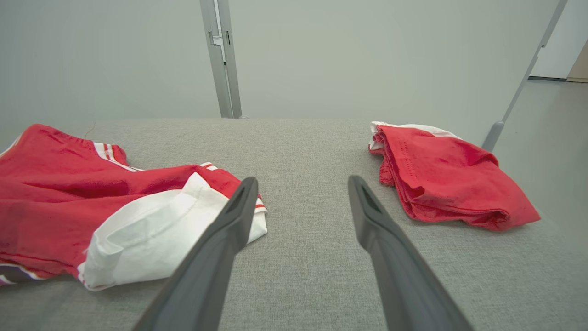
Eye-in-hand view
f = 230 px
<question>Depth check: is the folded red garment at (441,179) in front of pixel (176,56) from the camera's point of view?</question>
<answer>yes</answer>
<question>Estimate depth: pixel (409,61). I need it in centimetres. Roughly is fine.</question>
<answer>I'd say 70 centimetres.</answer>
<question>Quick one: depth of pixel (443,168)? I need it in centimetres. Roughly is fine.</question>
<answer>It's roughly 25 centimetres from the lens.</answer>
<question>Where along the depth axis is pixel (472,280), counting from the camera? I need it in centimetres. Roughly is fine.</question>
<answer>Roughly 19 centimetres.</answer>
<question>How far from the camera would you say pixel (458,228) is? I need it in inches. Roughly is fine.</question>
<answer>It's about 9 inches away.</answer>
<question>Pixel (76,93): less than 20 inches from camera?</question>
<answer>no</answer>
